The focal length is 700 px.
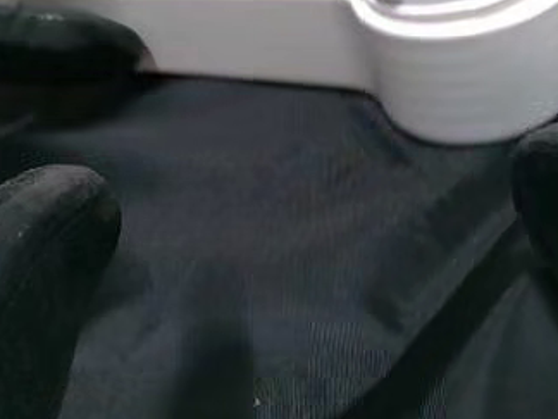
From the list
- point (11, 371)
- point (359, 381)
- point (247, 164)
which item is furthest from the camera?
point (247, 164)

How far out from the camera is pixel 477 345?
14.2 cm

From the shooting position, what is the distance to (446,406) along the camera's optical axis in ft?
0.447

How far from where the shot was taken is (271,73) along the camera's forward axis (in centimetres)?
22.5

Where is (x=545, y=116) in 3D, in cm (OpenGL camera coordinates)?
(6.8, 2.4, -17.9)

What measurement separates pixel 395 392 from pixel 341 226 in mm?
47

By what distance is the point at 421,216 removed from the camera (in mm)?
171

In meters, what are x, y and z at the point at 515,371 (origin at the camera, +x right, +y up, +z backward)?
(0.045, -0.030, -0.137)

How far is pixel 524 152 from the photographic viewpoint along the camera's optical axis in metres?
0.105

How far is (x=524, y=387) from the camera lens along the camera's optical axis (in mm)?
135

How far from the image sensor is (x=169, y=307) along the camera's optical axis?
6.79 inches

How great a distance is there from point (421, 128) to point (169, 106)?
9.4 centimetres

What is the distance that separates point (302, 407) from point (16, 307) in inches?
3.33

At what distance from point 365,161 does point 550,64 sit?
0.053 meters

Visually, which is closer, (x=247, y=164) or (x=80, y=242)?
(x=80, y=242)

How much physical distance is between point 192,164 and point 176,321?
0.191ft

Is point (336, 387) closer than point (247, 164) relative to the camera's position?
Yes

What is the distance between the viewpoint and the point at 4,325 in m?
0.068

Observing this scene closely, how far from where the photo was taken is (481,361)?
14.0 centimetres

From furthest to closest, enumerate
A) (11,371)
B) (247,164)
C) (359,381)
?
(247,164), (359,381), (11,371)

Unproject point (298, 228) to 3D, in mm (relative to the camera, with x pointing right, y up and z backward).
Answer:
(5, -5, -179)

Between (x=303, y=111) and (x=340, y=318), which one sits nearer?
(x=340, y=318)

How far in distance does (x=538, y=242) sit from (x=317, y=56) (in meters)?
0.119
